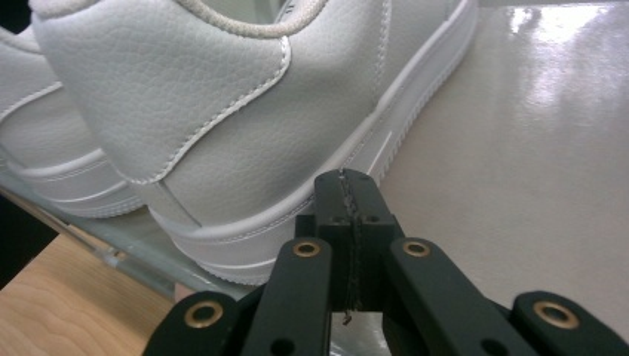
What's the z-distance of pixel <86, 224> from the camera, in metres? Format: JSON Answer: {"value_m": 0.165}
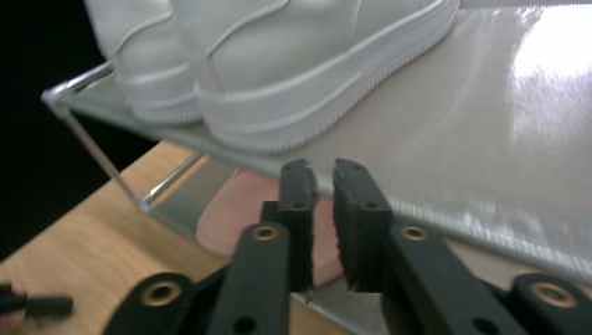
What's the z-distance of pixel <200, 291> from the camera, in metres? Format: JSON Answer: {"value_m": 0.061}
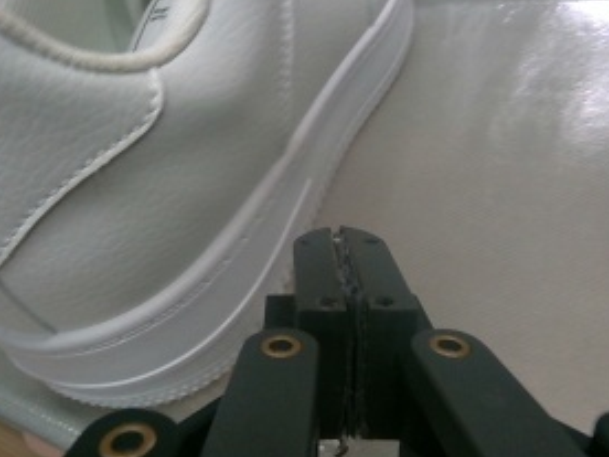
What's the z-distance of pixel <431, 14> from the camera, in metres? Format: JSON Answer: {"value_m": 0.237}
